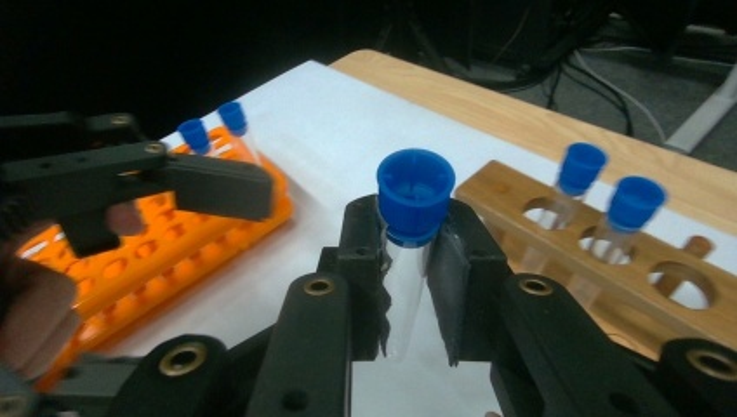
[request] How far apart are the surface at x=207, y=322 and the surface at x=327, y=32 in real space, point to point?
[reply] Approx. 50.7 in.
[request] For this image, determine the depth of the surface at x=49, y=212.
[reply] Approx. 5.0 in.
[request] I need the actual distance from the surface at x=49, y=212 to the surface at x=468, y=278, not the on-screen one.
[reply] Approx. 5.4 in.
[request] Pick the farther one: the surface at x=327, y=32 or the surface at x=159, y=317.
[reply] The surface at x=327, y=32.
[request] For this image, determine the depth of the surface at x=468, y=278.
[reply] Approx. 2.8 in.
